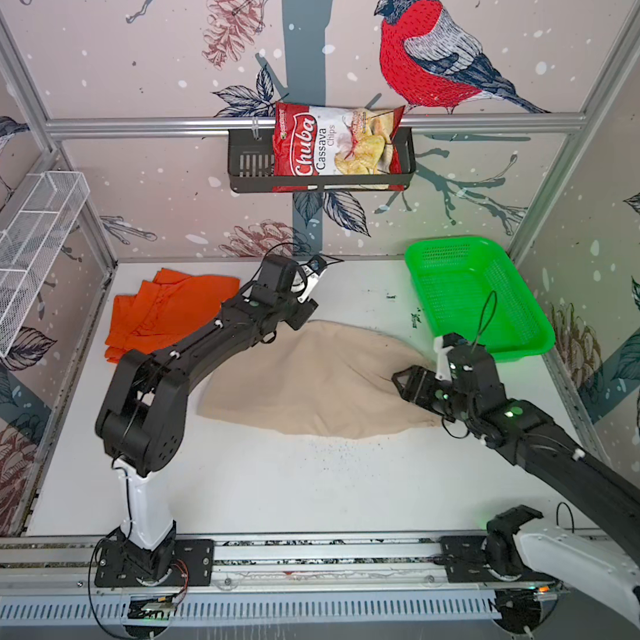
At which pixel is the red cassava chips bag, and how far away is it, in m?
(311, 140), 0.889 m
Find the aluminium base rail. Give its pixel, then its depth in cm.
(335, 565), 75.9 cm
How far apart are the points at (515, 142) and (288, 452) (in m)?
0.881
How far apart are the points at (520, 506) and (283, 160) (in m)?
0.776
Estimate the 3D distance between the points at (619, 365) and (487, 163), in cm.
54.0
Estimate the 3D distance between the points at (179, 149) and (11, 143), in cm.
33.9
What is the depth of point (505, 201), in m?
1.135
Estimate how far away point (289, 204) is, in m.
1.149
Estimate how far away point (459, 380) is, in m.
0.657
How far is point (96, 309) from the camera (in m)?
1.181
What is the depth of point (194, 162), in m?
1.025
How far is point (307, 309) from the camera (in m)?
0.833
